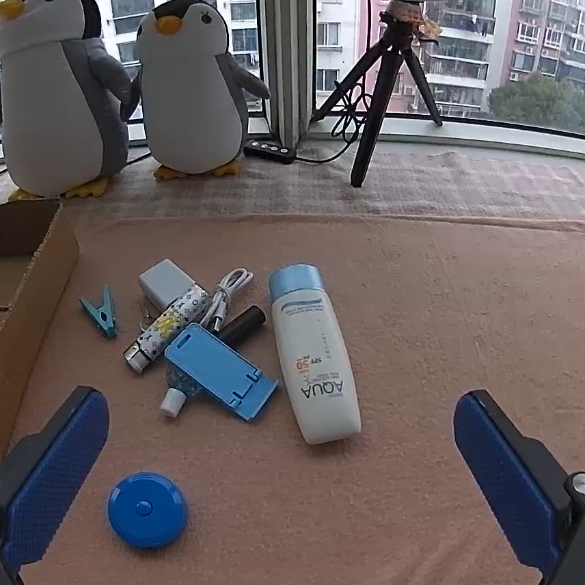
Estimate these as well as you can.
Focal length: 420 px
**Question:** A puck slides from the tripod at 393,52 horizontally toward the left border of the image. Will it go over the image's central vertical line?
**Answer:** Yes.

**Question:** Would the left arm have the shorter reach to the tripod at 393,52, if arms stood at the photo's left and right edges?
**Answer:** No.

